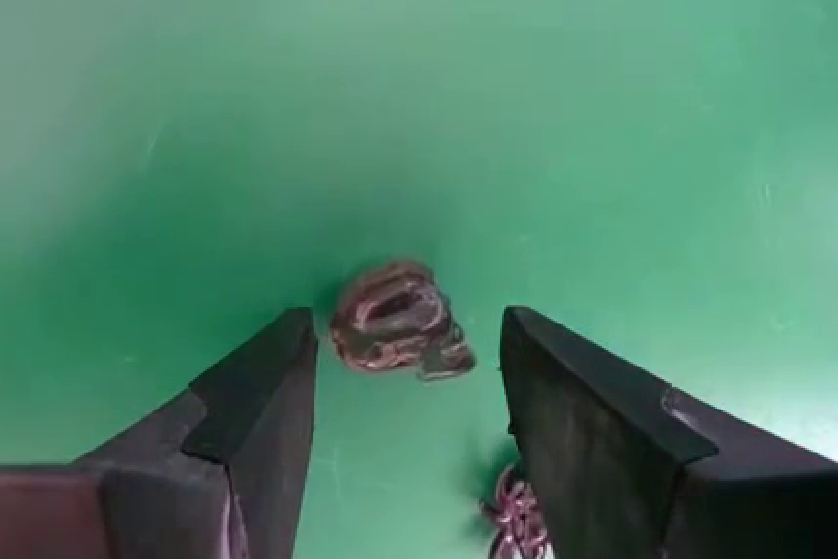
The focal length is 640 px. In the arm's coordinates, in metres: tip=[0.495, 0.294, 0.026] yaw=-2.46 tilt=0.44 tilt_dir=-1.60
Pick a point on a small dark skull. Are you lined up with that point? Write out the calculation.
Small dark skull: pixel (399, 321)
Where the gripper would land: (407, 338)
Gap right in the image ≈ -0.003 m
Gap up in the image ≈ 0.004 m
Image right, in the arm's axes = (cos(yaw), sin(yaw)) = (cos(-2.46), sin(-2.46)) = (-0.777, -0.630)
Image up, in the arm's axes = (-sin(yaw), cos(yaw)) = (0.630, -0.777)
Move = gap right · image right + gap up · image up = -0.003 · (-0.777, -0.630) + 0.004 · (0.630, -0.777) = (0.005, -0.001) m
New position = tip + move = (0.495, 0.294) + (0.005, -0.001) = (0.500, 0.293) m
Distance to move = √(0.005² + (-0.001)²) = 0.005 m
Lined up (within 0.02 m)? 0.005 < 0.02, so yes
